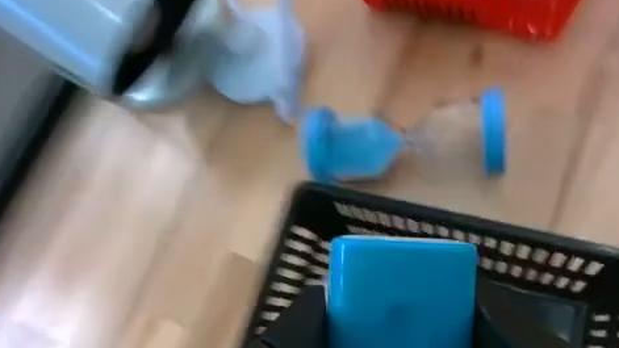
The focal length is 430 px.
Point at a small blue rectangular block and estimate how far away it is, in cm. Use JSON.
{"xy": [400, 325], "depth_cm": 8.5}
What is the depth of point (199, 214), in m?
0.269
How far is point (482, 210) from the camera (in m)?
0.226
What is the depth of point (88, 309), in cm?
27.2
